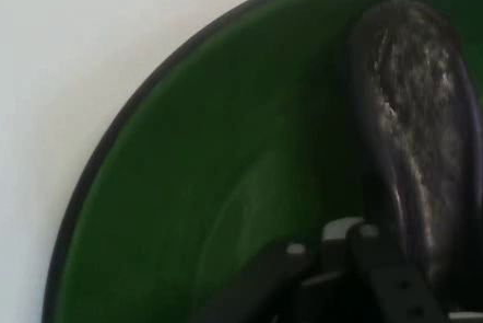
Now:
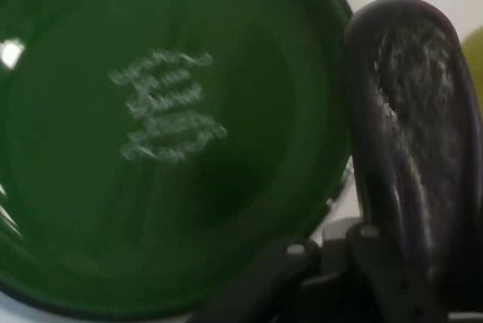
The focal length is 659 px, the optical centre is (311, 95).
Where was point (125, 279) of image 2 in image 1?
out of view
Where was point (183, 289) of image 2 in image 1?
out of view
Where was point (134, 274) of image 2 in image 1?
out of view
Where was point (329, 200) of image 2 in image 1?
out of view
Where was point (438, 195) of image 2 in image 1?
moved
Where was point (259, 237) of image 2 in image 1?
out of view
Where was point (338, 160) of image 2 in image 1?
out of view
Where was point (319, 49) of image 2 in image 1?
out of view
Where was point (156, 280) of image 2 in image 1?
out of view
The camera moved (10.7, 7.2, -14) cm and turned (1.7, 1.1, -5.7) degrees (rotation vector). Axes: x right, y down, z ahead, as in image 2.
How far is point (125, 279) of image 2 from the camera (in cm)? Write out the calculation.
Same point in image 1: out of view, so can't triangulate
Depth ~ 31.3 cm
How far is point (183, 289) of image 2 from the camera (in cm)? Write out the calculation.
Same point in image 1: out of view, so can't triangulate
Depth ~ 30.5 cm
